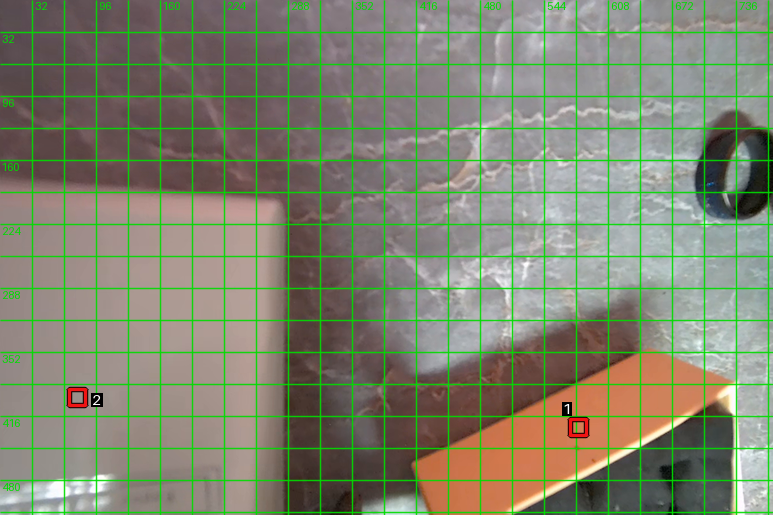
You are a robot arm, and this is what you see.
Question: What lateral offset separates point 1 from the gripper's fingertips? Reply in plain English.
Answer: Estimate: 39 mm right.

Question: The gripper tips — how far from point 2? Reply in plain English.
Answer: The gap is 74 mm.

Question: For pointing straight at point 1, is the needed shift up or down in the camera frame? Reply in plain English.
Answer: In the picture, up.

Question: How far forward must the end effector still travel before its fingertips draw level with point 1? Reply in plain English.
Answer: Point 1 is 7 mm ahead.

